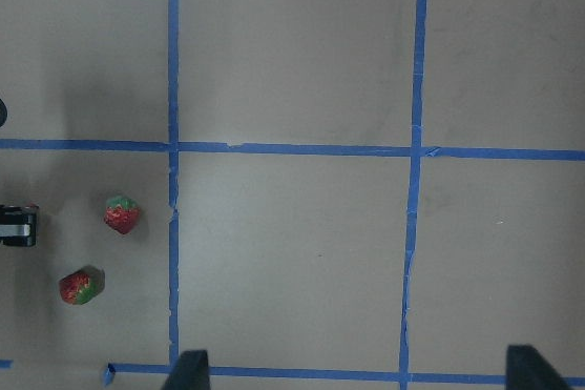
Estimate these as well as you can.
How far ahead of your fingertips is the strawberry at pixel (123, 212), counting only the way the gripper faces? I need it in millimeters. -> Still 309 mm.
Tell me whether the strawberry at pixel (123, 212) sits left of the fingers. -> yes
